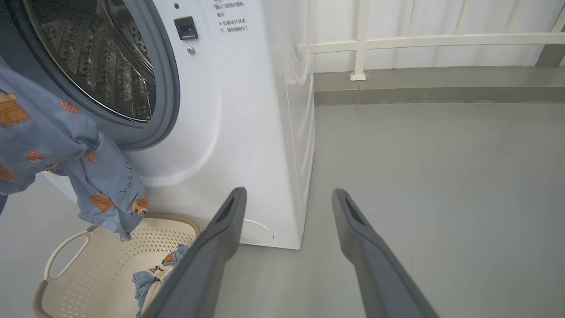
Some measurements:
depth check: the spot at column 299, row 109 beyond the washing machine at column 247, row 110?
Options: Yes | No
Yes
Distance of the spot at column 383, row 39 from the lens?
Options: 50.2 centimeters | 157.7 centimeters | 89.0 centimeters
89.0 centimeters
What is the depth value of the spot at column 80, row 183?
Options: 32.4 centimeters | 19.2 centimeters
32.4 centimeters
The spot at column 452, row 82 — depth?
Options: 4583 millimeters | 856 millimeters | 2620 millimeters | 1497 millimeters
856 millimeters
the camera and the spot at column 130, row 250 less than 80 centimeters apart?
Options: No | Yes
Yes
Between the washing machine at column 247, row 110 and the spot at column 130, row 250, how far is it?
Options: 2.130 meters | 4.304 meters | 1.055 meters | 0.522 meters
0.522 meters
